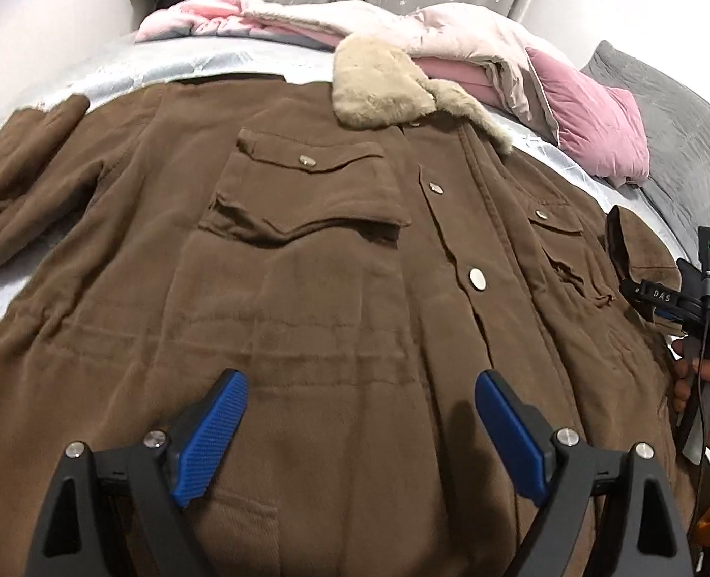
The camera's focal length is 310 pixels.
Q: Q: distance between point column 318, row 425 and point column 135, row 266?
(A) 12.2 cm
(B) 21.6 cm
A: A
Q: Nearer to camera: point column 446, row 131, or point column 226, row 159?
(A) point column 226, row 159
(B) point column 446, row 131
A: A
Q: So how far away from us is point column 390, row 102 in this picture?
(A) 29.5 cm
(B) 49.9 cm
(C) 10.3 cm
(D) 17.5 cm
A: A
